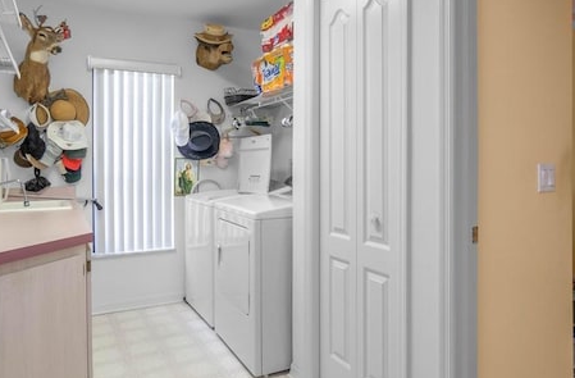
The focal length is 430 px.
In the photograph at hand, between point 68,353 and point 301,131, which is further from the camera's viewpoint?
point 301,131

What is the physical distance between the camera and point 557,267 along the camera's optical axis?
1887 mm

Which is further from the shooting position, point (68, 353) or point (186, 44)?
point (186, 44)

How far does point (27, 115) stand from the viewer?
3265mm

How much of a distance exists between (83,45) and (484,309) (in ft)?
11.4

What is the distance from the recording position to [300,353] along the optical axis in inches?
95.6

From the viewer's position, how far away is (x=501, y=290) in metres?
1.70

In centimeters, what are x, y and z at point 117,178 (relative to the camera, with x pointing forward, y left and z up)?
(371, 148, 9)

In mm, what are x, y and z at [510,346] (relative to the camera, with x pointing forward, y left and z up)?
(1734, -885, -622)

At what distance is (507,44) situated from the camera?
1.64m

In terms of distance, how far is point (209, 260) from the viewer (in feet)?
10.4

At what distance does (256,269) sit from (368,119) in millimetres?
1078

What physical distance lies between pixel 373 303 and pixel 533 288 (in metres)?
0.66

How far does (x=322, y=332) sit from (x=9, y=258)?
5.23ft

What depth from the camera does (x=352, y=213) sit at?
2.07m

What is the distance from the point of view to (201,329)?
10.6ft

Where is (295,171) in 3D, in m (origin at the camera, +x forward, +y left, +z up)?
(2.44, -0.04, 0.10)

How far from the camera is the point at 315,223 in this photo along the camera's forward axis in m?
2.31

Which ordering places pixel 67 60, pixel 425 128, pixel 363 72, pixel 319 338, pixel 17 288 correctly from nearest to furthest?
pixel 17 288 < pixel 425 128 < pixel 363 72 < pixel 319 338 < pixel 67 60

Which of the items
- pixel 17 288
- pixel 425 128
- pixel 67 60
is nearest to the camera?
pixel 17 288

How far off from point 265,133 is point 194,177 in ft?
2.55

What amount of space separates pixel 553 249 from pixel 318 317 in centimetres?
118

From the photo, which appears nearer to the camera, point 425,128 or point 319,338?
point 425,128
